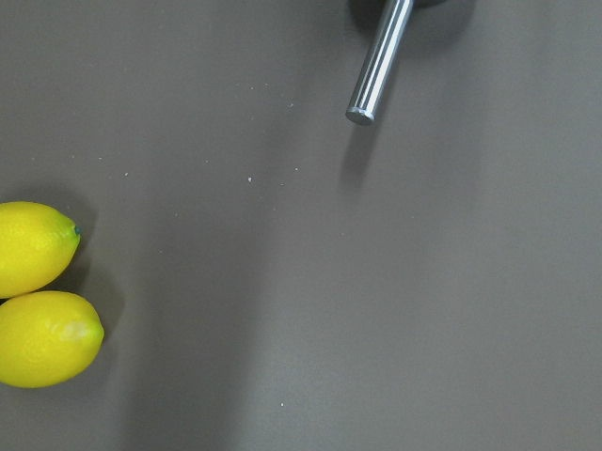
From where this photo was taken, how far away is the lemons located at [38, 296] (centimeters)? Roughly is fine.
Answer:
About 30 cm
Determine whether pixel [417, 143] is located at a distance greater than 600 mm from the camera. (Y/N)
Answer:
N
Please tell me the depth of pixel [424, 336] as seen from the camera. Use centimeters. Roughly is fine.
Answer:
About 33 cm
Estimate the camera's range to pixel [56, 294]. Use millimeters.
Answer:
About 308 mm
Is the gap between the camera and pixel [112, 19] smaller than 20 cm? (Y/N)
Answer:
N
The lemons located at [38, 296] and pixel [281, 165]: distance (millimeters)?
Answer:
About 196 mm
